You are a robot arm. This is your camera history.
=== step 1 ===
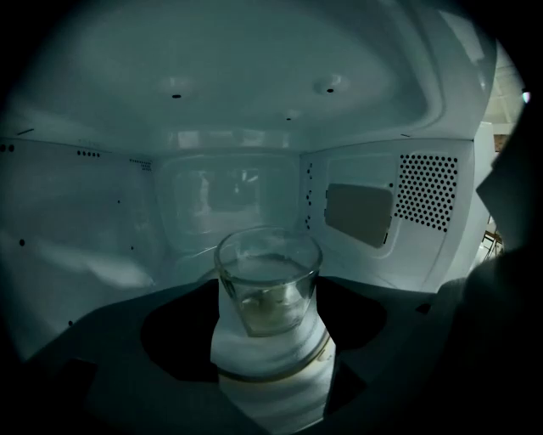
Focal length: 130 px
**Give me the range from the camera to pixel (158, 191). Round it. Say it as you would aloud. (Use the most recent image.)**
Eighteen centimetres

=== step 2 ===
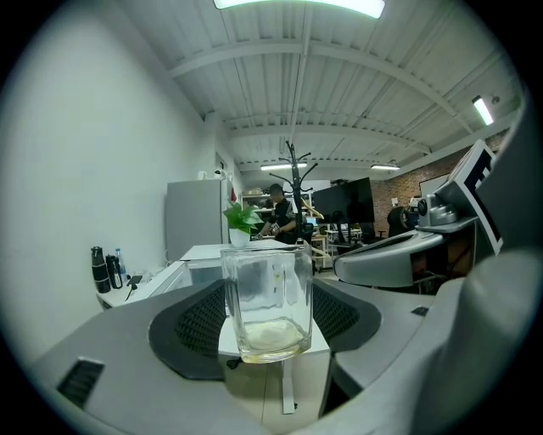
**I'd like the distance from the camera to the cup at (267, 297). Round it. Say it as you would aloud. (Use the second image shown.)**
Seven centimetres

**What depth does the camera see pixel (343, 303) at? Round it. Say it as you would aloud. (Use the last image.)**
Five centimetres

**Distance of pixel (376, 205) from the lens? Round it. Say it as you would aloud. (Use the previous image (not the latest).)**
Fourteen centimetres

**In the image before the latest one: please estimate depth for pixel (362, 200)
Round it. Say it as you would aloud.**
Fifteen centimetres

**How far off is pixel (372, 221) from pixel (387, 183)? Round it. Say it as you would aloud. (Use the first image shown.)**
Five centimetres

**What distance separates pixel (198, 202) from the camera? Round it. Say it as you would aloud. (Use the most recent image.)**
Ninety-one centimetres

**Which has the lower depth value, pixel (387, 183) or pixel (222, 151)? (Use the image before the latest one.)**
Pixel (387, 183)

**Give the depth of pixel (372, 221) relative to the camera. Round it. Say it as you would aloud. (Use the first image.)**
Fourteen centimetres

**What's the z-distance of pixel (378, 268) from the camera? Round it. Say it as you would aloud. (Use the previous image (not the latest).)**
Fourteen centimetres

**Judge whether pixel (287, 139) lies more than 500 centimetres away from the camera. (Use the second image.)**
No

